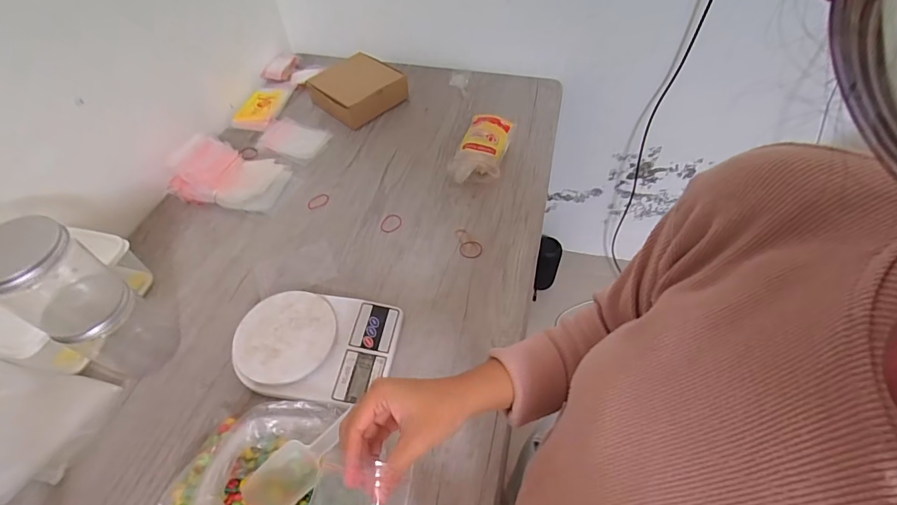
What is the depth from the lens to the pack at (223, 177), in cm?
76.1
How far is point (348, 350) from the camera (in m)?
0.557
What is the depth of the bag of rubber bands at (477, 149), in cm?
79.7
